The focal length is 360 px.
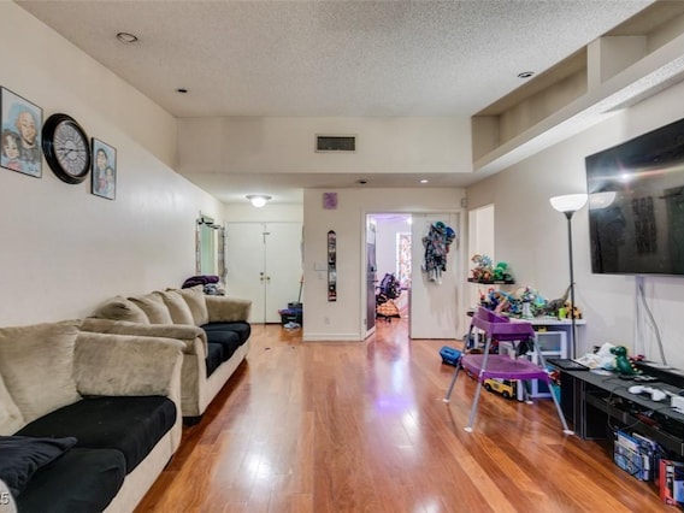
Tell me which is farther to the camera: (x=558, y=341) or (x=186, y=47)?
(x=558, y=341)

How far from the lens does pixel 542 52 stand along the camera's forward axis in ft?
9.69

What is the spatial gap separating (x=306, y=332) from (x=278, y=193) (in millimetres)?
2237

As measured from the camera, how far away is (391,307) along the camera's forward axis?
7865mm

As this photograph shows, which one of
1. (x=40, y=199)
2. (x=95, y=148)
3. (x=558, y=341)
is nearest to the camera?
(x=40, y=199)

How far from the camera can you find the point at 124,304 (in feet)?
8.85

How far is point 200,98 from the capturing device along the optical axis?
3.74m

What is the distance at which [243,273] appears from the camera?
22.6 feet

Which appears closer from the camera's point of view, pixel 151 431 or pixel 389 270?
pixel 151 431

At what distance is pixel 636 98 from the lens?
262 centimetres

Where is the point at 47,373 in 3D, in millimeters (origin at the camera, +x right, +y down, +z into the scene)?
(-1531, 610, 1806)

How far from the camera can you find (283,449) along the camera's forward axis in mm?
2371

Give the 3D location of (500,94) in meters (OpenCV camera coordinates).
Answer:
(1.61, -1.65, 3.75)

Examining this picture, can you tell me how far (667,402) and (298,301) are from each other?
554 cm

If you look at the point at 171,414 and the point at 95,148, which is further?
the point at 95,148

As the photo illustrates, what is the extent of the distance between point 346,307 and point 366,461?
331 cm

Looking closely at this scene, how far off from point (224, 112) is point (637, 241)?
162 inches

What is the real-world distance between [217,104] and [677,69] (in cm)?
380

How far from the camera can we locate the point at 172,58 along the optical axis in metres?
2.89

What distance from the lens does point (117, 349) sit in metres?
2.10

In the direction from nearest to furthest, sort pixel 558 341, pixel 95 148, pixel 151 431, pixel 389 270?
pixel 151 431
pixel 95 148
pixel 558 341
pixel 389 270

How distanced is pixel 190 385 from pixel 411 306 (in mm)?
3814

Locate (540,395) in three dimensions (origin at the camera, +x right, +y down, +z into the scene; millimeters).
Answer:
(1806, 1274, 3388)
